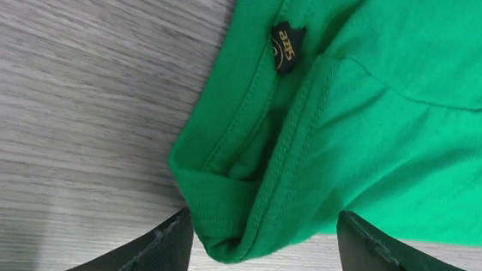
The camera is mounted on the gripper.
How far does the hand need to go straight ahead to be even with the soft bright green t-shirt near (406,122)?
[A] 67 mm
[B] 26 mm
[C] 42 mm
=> C
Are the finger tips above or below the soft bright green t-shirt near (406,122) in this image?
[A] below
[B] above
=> A
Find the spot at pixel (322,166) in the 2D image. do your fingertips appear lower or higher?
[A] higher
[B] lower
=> B
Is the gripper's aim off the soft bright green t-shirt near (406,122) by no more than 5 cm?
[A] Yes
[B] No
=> B
